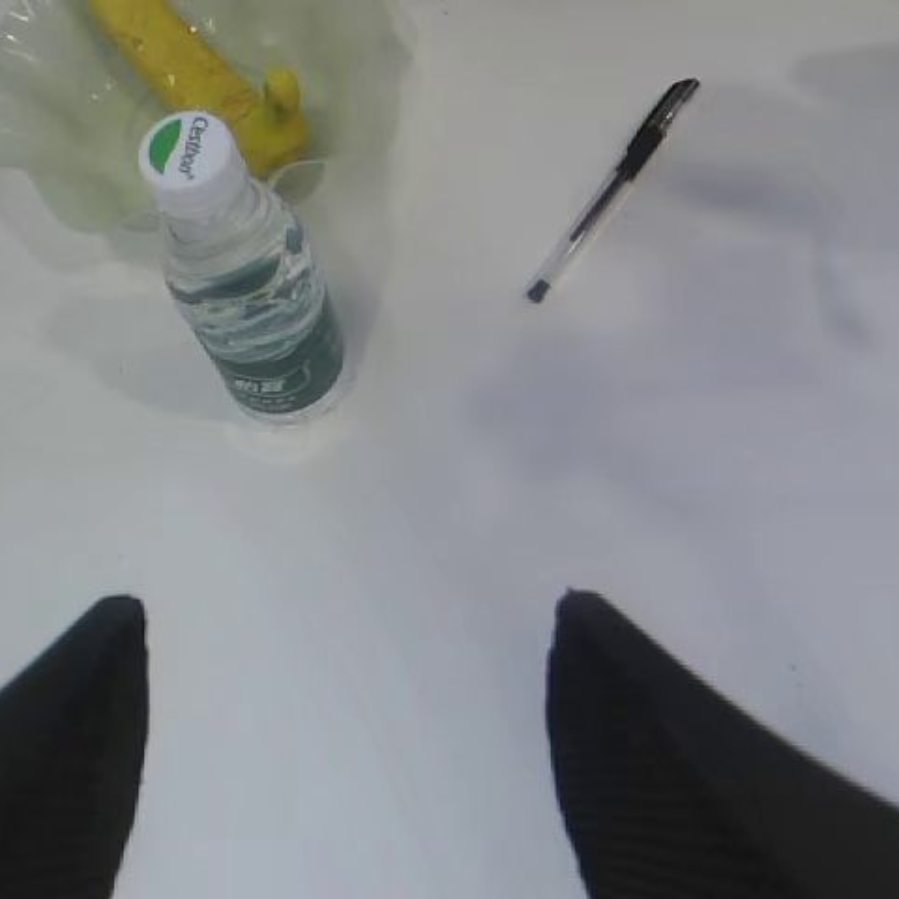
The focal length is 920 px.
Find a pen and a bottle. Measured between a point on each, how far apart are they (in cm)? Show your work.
Pen: at (654, 130), depth ~ 47.6 cm
Bottle: at (246, 285), depth ~ 33.6 cm
Gap in the image plane ~ 22.1 cm
Depth gap = 47.6 - 33.6 = 14.0 cm
Total distance = sqrt(gap in the image plane**2 + depth gap**2) = sqrt(22.1**2 + 14.0**2) = 26.2 cm
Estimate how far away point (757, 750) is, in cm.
8.1
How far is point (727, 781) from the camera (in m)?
0.08
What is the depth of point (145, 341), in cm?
48.1
